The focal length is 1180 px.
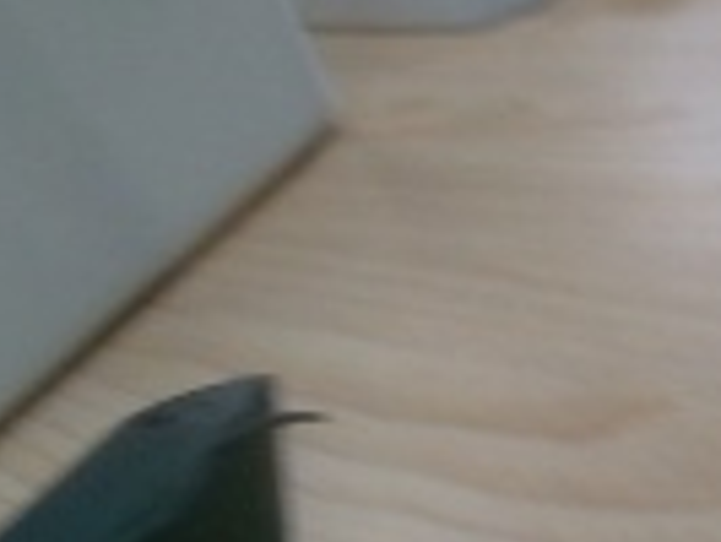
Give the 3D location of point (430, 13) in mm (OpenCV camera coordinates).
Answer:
(24, -81, 389)

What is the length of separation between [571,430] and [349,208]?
0.396ft

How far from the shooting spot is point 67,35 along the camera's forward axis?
0.955ft

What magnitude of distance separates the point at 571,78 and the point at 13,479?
0.17 m

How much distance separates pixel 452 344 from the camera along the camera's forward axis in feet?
0.81

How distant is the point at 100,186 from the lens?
11.85 inches

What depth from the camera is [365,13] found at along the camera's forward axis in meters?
0.41

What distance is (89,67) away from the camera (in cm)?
29.5

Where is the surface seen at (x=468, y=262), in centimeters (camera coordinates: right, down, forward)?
(2.5, -0.2, 26.9)

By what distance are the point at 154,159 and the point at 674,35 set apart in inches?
5.52

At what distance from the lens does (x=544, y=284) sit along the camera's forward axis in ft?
0.82

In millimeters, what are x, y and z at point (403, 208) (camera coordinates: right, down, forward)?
(12, -15, 303)

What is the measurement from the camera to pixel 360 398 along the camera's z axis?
0.24m

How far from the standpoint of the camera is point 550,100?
31.9 cm

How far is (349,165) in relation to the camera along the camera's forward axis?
0.34 metres

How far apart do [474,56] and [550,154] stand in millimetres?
76
